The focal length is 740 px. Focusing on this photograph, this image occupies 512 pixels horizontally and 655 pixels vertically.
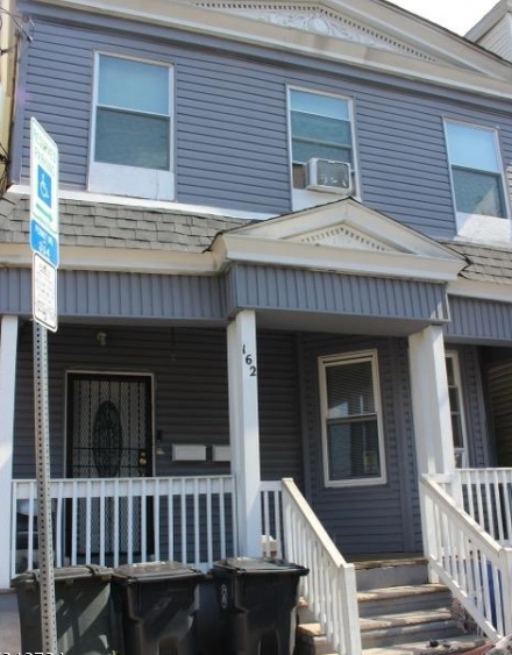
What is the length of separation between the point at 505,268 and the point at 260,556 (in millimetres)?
4833

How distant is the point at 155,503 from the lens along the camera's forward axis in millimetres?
6508

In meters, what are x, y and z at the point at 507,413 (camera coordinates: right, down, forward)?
(3.60, 1.23, 10.53)

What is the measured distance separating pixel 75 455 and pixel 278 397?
8.32ft

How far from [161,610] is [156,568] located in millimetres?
331

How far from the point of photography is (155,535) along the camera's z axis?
6.51m

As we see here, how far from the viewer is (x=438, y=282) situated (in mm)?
7857

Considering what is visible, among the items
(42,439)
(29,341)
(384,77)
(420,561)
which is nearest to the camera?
(42,439)

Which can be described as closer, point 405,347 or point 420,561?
point 420,561

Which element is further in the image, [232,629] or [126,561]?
[126,561]

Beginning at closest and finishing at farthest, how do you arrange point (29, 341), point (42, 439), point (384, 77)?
point (42, 439), point (29, 341), point (384, 77)

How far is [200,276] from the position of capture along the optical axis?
7339 millimetres

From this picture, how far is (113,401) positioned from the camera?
28.0 feet

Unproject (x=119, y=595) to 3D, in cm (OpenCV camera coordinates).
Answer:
(-98, 192, 530)

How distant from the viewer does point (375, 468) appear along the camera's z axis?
8.65 m

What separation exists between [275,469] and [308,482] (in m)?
0.43

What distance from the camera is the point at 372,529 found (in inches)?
332

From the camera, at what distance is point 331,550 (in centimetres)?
561

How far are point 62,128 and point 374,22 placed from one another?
4625 millimetres

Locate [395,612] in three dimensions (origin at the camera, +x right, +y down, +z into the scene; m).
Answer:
(1.20, 2.45, 6.35)

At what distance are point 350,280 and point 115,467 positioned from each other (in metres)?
3.37

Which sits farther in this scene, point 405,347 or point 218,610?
point 405,347

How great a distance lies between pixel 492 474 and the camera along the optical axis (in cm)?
757
